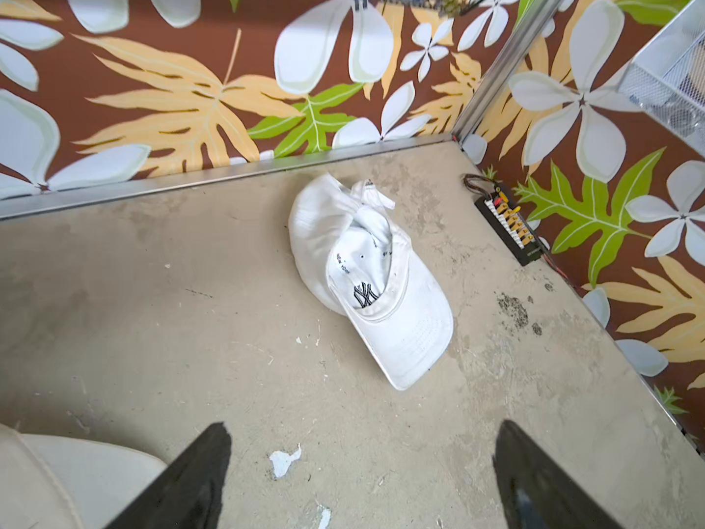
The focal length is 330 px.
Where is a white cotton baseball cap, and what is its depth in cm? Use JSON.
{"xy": [361, 267], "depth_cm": 44.5}
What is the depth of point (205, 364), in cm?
33.1
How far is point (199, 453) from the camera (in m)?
0.080
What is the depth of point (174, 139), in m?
0.415
